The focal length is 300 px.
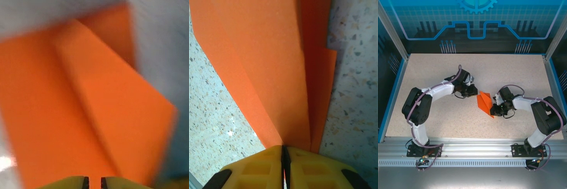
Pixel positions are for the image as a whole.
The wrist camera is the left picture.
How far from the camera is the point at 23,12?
142 mm

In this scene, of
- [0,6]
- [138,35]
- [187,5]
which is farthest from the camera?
[187,5]

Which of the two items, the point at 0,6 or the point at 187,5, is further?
the point at 187,5

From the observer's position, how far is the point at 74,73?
163 mm

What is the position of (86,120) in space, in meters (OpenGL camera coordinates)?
(-0.005, -0.015, -0.178)

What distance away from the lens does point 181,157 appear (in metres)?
0.26

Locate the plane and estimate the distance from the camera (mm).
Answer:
(76,104), 172 mm

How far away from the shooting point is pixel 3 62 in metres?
0.14

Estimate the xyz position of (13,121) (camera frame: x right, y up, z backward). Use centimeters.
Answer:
(-4.1, -1.3, -15.1)

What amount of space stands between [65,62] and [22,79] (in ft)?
0.08

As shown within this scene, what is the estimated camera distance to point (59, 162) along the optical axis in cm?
17.4

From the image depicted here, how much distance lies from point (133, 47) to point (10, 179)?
107 millimetres

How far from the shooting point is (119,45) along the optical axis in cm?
18.4

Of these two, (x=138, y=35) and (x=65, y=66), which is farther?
(x=138, y=35)

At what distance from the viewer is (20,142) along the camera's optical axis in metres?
0.16

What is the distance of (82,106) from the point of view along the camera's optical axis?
17.4 cm

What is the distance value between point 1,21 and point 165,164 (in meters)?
0.17

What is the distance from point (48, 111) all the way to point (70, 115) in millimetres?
15
